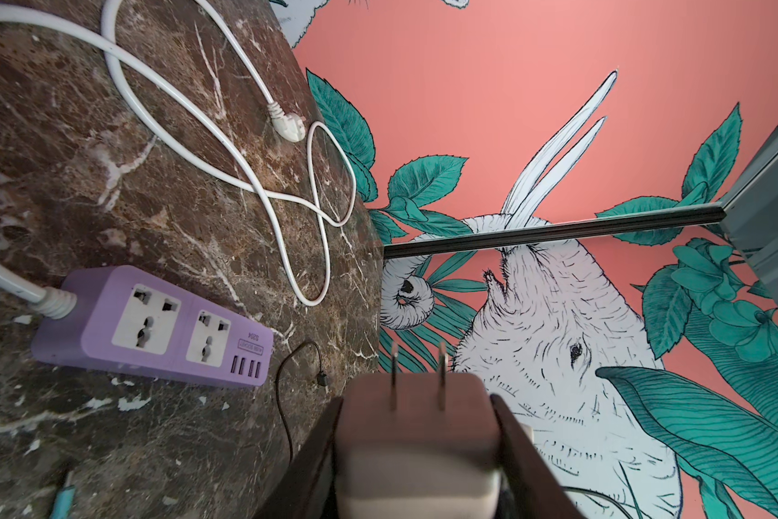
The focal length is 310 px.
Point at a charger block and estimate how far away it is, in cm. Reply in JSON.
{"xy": [140, 326], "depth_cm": 18.2}
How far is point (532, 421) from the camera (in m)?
0.69
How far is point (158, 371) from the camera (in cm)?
19.7
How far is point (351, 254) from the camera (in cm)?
63.5
